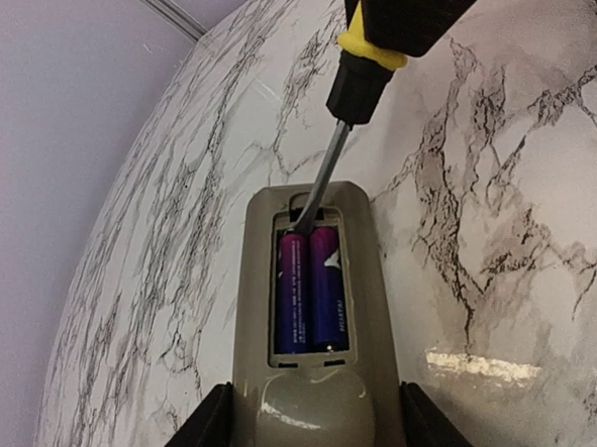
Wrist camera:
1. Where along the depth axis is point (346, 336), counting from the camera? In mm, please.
91 millimeters
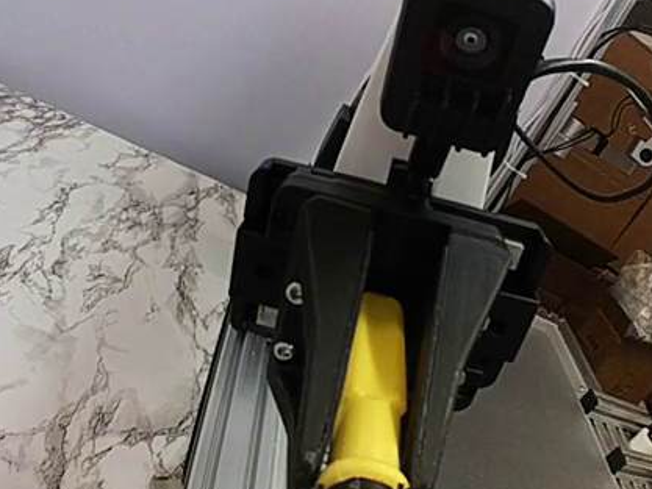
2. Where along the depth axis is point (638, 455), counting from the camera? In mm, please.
577 millimeters
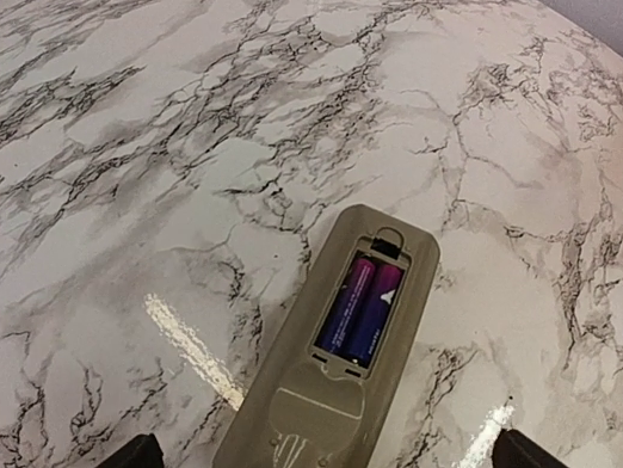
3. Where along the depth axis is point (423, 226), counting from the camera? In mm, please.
201 millimeters
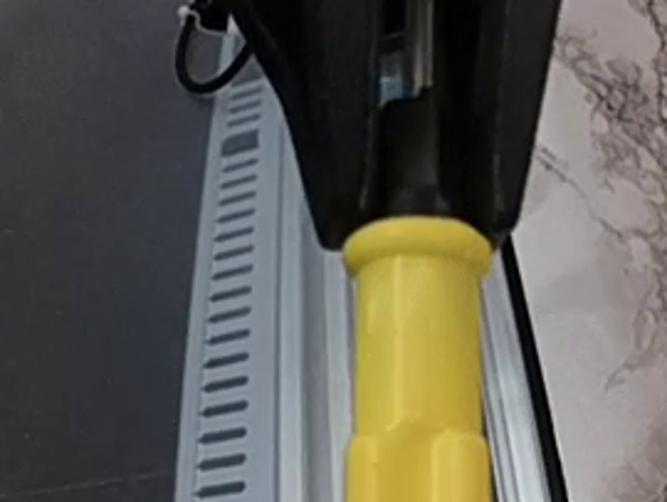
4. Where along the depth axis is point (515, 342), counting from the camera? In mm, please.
290 millimeters
